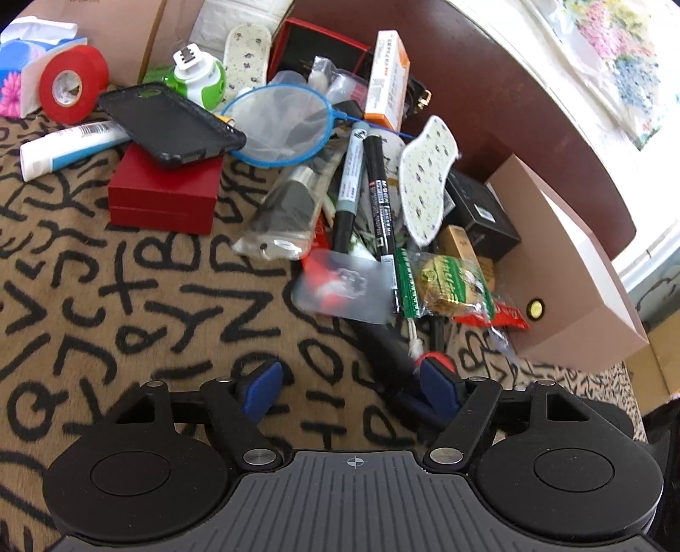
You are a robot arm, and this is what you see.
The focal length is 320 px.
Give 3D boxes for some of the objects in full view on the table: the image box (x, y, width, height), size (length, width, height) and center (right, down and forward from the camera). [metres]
1. red box: [108, 144, 115, 90]; [0.071, 0.042, 0.037]; [-0.112, -0.053, 0.175] m

